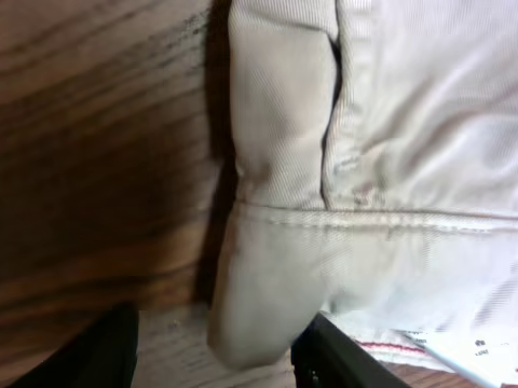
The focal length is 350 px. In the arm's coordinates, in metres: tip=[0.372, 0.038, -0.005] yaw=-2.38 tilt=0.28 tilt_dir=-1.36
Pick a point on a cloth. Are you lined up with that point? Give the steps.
Cloth: pixel (394, 224)
Spot straight below the gripper: (214, 318)
Offset right in the picture ≈ 0.048 m
Offset up in the picture ≈ 0.026 m
Picture right, in the arm's axes = (cos(yaw), sin(yaw)) = (cos(-2.38), sin(-2.38)) = (-0.724, -0.690)
Picture up, in the arm's axes = (-sin(yaw), cos(yaw)) = (0.690, -0.724)
Move = offset right · picture right + offset up · picture up = 0.048 · (-0.724, -0.690) + 0.026 · (0.690, -0.724) = (-0.017, -0.052) m
Goal = tip + move = (0.372, 0.038) + (-0.017, -0.052) = (0.355, -0.014) m
Distance to move = √((-0.017)² + (-0.052)²) = 0.055 m
Lined up (within 0.02 m)? 0.055 ≥ 0.02, so no
